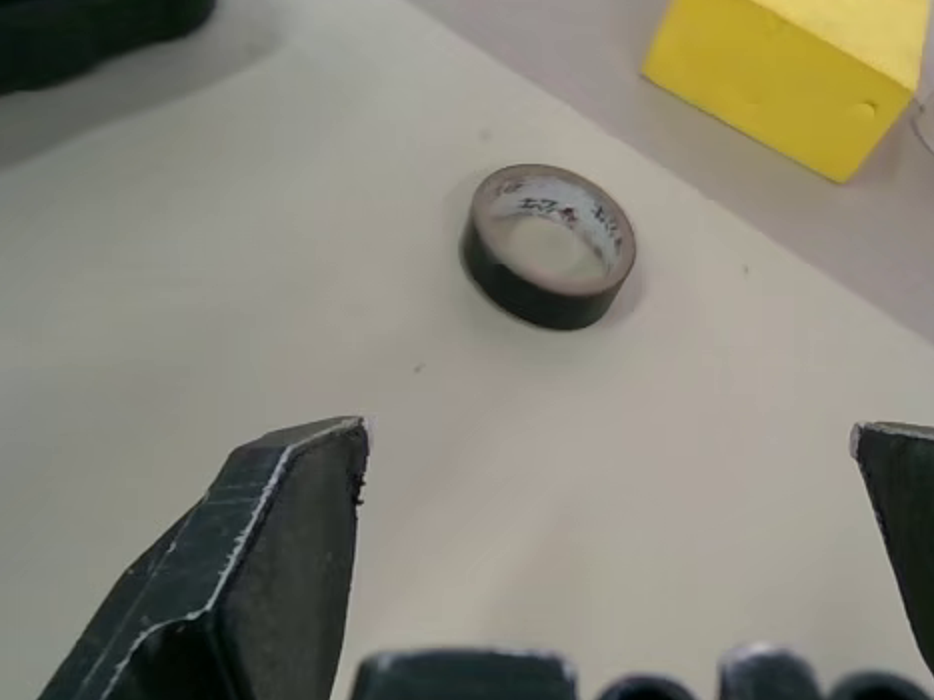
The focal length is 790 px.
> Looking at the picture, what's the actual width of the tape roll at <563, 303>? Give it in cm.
5.1
